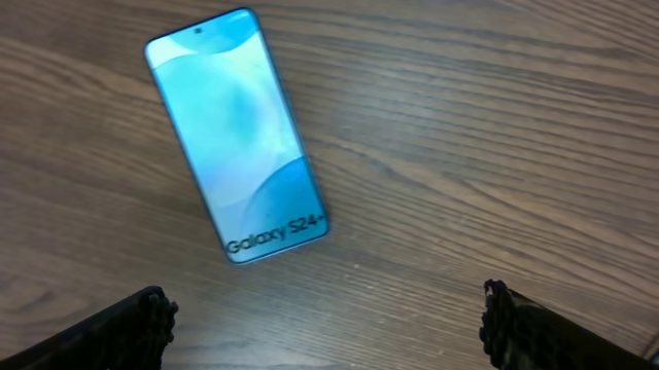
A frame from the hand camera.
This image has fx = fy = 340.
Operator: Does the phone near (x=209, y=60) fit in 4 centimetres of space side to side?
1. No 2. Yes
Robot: 1
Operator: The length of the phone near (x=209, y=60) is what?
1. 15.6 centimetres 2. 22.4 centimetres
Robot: 1
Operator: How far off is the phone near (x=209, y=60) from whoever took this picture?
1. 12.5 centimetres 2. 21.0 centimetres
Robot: 2
